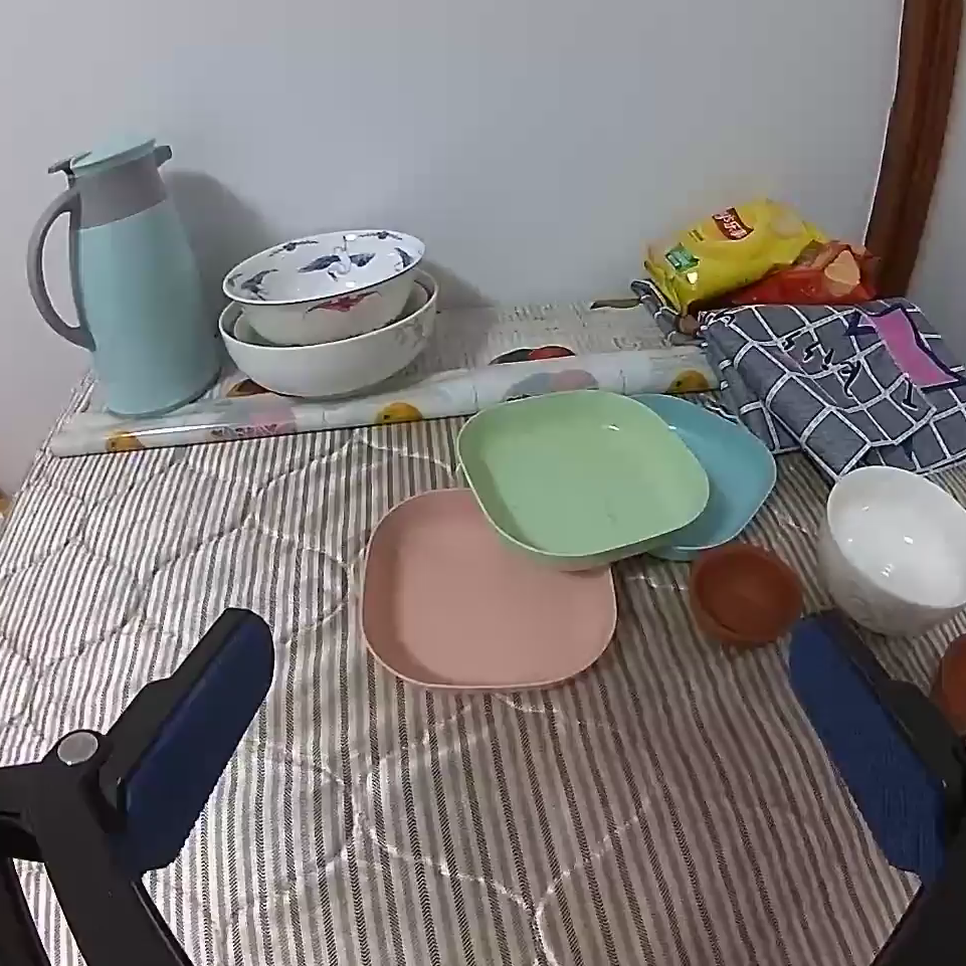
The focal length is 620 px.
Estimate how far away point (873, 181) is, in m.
0.662
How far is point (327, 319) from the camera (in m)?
0.447
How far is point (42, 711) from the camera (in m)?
0.267
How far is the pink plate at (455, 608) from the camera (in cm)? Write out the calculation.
Actual size ≈ 14.4 cm
Edge pixels: (363, 586), (614, 594)
Apparent size = √((614 − 363)² + (594 − 586)²) = 251 px
Depth = focal length × actual size / apparent size = 620 × 14.4 / 251 = 35.6 cm
